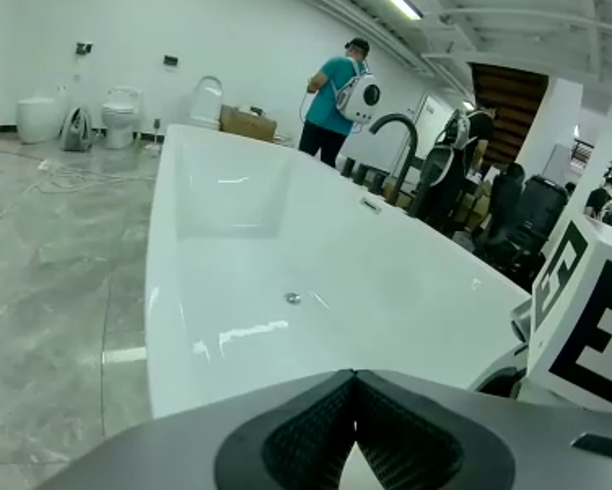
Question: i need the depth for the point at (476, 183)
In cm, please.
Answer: Roughly 230.8 cm.

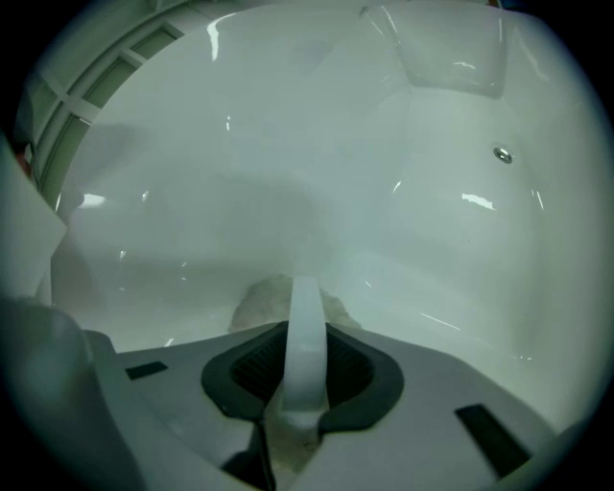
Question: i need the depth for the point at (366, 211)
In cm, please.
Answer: Roughly 32.9 cm.

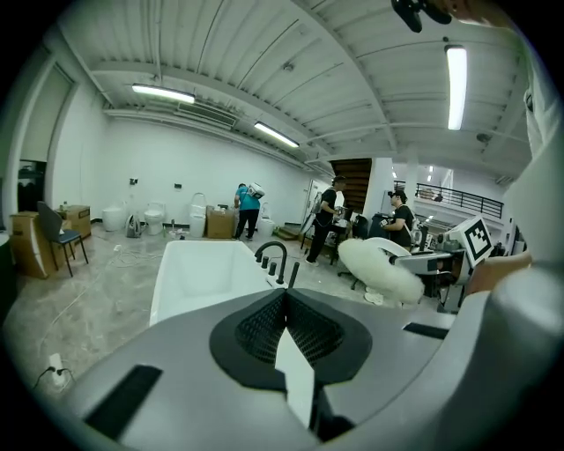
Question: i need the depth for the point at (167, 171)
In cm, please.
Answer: Roughly 235.5 cm.

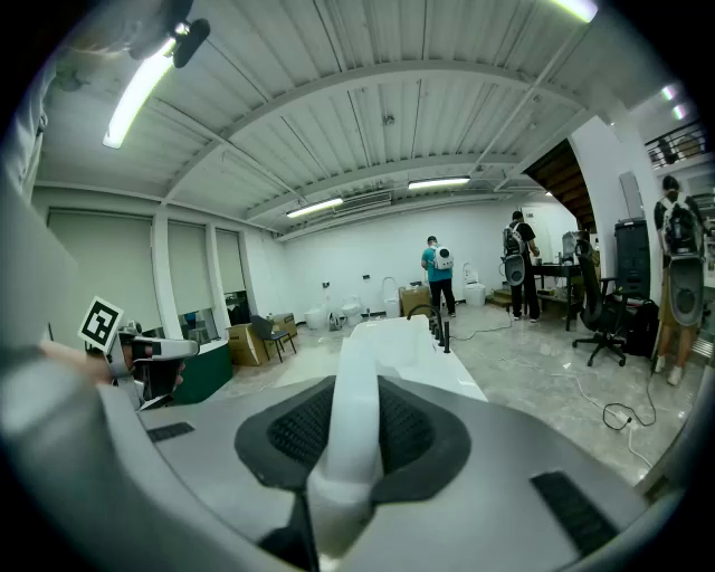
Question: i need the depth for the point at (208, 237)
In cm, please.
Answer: Roughly 228.9 cm.

